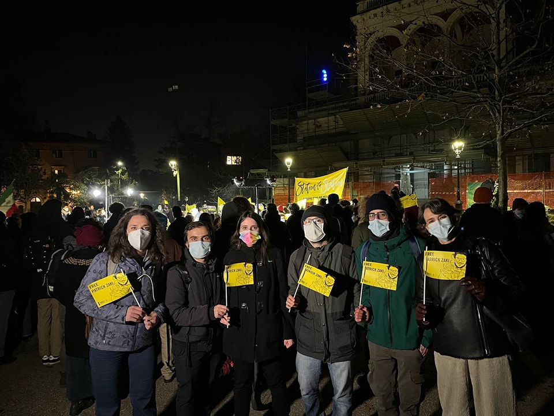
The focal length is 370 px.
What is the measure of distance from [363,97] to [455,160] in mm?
9570

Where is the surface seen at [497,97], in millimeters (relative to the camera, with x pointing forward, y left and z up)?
(9531, -5735, 2856)

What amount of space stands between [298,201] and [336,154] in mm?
17793

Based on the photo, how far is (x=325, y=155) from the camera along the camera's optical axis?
30.9m

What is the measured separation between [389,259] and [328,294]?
0.68 meters

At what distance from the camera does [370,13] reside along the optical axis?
2845 cm

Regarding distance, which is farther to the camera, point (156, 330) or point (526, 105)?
point (526, 105)

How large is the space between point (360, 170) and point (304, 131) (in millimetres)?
8509

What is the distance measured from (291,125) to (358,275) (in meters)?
33.7

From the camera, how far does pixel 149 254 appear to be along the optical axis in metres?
3.49

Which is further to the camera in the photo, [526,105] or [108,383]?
[526,105]

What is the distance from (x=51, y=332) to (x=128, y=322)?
3287mm

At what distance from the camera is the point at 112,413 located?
3273 millimetres

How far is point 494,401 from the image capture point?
2.86 metres

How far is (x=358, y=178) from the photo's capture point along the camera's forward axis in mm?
30469

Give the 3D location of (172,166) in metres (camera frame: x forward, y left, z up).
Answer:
(28.75, 8.16, 3.28)

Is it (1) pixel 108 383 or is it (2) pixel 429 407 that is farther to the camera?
(2) pixel 429 407

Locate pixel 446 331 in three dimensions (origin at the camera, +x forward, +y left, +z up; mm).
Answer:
(3025, -1402, -1016)

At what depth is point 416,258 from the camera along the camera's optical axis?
337 cm

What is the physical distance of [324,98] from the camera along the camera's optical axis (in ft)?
109

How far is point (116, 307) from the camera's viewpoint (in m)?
3.23

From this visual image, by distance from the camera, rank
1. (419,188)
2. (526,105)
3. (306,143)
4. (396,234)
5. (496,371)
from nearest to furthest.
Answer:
(496,371), (396,234), (526,105), (419,188), (306,143)

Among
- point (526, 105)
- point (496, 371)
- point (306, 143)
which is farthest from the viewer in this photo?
point (306, 143)
